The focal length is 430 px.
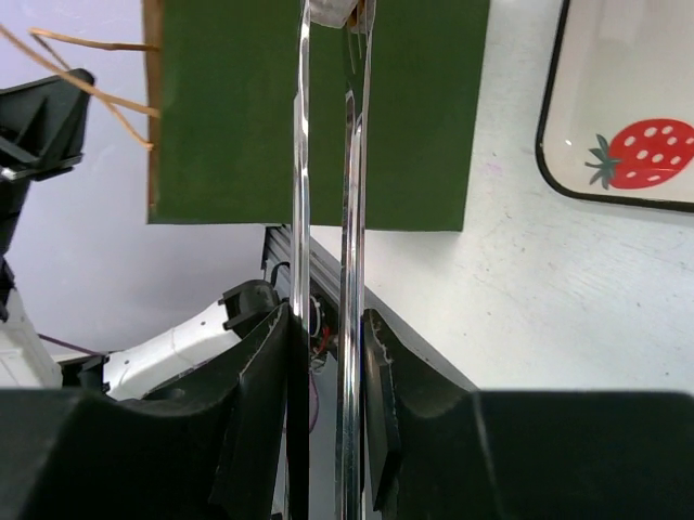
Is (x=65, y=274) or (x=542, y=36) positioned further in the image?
(x=65, y=274)

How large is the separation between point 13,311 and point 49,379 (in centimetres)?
12.6

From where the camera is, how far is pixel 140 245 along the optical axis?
2.642 ft

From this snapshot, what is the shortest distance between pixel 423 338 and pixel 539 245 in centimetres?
17.4

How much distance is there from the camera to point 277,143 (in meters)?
0.28

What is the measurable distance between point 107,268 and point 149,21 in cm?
65.6

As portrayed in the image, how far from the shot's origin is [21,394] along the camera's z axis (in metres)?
0.03

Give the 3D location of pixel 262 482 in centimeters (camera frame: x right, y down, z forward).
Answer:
(-1.7, 4.5, 8.7)

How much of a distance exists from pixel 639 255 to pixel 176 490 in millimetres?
300

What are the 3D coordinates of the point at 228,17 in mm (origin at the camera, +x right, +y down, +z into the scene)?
(-75, -156, 263)

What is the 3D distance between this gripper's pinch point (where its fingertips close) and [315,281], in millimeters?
559

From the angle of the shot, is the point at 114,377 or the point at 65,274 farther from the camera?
the point at 65,274

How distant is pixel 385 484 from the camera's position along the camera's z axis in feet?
0.22

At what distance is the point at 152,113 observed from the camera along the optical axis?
10.34 inches

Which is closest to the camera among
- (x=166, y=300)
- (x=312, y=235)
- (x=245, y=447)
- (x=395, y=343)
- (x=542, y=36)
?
(x=245, y=447)

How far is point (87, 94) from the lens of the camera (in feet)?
1.15

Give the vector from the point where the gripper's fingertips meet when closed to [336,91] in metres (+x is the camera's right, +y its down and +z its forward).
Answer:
(-0.002, -0.146, 0.163)

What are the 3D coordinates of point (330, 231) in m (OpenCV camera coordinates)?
(-0.027, -0.055, 0.665)

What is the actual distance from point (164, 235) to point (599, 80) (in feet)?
2.46

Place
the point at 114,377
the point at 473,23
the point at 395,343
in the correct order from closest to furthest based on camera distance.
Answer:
the point at 395,343 → the point at 473,23 → the point at 114,377

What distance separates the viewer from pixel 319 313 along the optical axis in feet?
2.15

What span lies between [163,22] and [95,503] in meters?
0.28

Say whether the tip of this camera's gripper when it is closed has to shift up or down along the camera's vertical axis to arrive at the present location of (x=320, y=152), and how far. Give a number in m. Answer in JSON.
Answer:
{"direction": "up", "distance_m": 0.100}

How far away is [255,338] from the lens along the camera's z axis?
10.9 cm

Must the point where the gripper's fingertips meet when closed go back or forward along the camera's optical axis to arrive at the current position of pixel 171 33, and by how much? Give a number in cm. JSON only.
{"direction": "forward", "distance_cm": 9.8}

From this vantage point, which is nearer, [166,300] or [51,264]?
[51,264]

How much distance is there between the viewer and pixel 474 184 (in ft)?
1.28
